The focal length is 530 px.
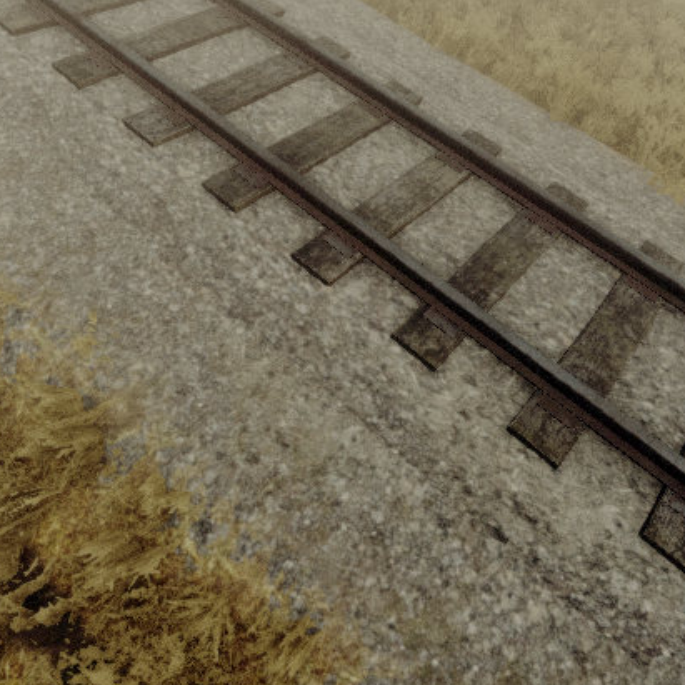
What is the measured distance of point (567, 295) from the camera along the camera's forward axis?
419 centimetres

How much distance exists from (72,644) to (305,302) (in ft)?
8.06

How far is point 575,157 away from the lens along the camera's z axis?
546cm

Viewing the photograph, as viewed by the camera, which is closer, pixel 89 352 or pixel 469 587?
pixel 469 587

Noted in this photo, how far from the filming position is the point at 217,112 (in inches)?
187

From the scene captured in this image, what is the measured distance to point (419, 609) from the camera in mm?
3010

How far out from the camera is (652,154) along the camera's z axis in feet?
20.7

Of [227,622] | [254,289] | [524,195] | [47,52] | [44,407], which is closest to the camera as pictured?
[227,622]

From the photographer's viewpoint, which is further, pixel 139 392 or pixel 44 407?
pixel 139 392

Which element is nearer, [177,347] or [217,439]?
[217,439]

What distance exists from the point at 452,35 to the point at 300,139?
3098 mm

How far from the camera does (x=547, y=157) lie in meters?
5.40

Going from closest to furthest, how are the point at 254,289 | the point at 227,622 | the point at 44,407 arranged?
the point at 227,622 < the point at 44,407 < the point at 254,289

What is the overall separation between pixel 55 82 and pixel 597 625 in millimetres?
5830

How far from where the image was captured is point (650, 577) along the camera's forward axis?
3095mm

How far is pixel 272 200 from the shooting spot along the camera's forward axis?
14.2 feet

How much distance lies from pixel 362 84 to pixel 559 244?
8.00 ft

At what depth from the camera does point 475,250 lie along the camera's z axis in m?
4.32

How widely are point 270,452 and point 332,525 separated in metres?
0.58

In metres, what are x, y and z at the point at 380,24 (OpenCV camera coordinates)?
(0.49, -3.95, 6.41)

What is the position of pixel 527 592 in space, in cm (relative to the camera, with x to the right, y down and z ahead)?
(109, 145, 311)

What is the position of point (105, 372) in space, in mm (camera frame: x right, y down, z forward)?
(-1531, 185, 3603)

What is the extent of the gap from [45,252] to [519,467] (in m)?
3.62
